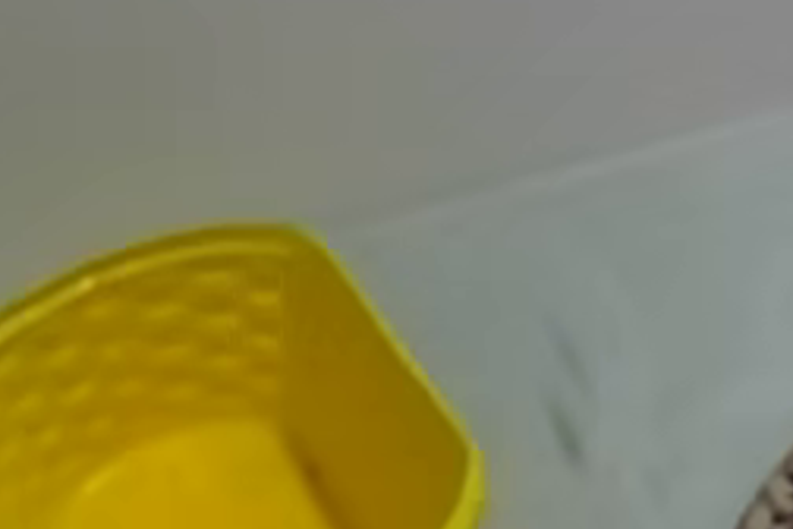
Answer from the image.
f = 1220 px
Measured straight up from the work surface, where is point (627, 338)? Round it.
about 0 in
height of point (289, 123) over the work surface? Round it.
about 3 in
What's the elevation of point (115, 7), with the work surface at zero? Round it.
about 6 in
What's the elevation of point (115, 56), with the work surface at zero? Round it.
about 5 in
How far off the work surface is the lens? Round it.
about 18 in
